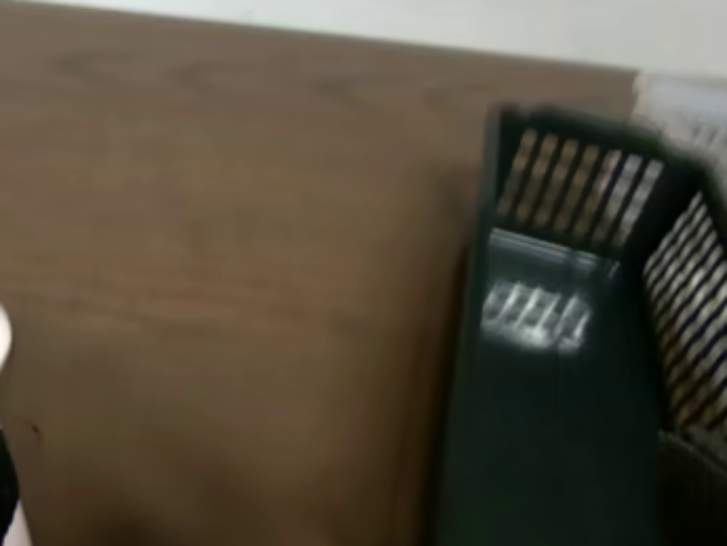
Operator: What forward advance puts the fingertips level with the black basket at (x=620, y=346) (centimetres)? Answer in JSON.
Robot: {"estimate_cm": 23.6}
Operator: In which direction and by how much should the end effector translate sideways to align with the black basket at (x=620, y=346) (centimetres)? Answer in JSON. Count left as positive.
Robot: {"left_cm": -16.3}
